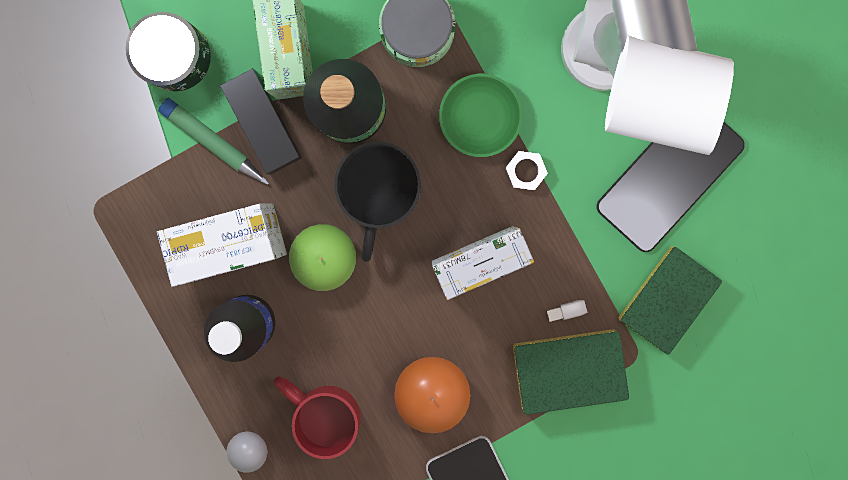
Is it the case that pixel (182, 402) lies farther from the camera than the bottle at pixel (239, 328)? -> Yes
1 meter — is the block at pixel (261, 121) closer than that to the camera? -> No
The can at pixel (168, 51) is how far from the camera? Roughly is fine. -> Close to 1.9 meters.
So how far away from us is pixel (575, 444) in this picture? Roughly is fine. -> Close to 2.0 meters.
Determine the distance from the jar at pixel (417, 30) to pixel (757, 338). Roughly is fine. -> approx 0.5 meters
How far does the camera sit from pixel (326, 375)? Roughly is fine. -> Depth: 2.0 meters.
